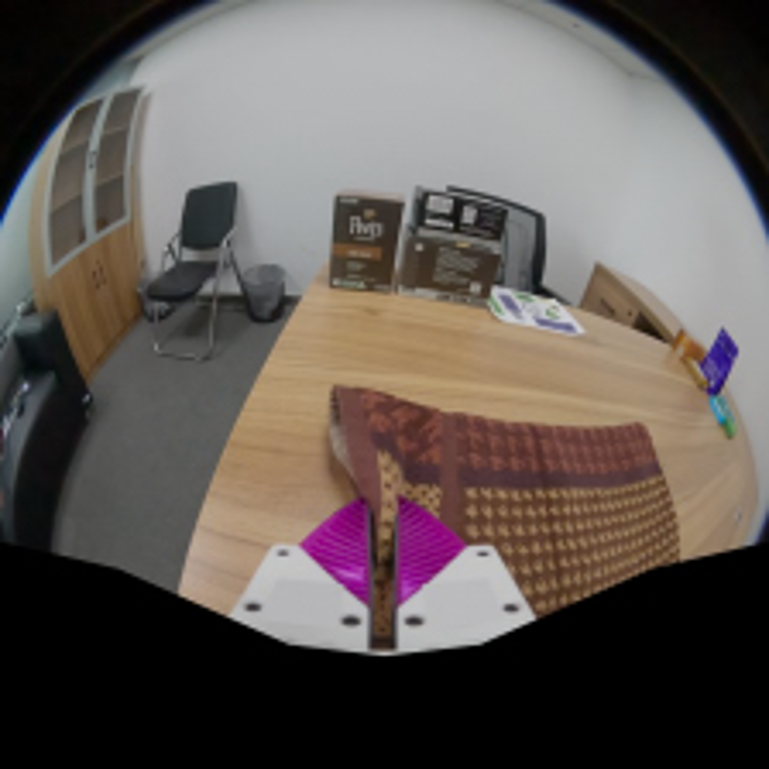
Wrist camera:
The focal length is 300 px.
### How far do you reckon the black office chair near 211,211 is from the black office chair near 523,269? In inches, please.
59.9 in

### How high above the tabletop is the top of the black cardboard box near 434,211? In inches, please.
6.2 in

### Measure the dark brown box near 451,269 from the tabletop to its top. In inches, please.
3.6 in

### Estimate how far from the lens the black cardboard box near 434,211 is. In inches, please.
14.1 in

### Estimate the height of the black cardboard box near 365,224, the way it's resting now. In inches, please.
5.6 in

